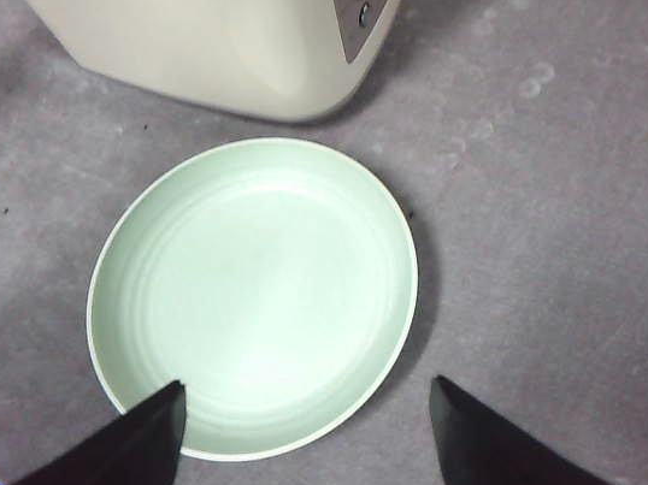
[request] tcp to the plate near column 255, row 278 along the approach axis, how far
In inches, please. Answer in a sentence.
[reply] Moving straight along its axis, the tool tip reaches the level of the plate near column 255, row 278 after 8.3 in.
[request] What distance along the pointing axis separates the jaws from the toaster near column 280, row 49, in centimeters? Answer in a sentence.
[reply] The along-axis distance from the fingertips to the toaster near column 280, row 49 works out to 22.4 cm.
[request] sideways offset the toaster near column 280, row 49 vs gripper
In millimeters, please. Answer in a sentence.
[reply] Lining my fingers up with the toaster near column 280, row 49 takes a sideways move of 16 mm to the left.
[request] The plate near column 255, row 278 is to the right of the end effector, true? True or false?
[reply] False.
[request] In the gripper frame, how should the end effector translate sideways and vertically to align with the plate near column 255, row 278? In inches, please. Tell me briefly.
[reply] You'd move 1.3 in to the left and 2.3 in down.
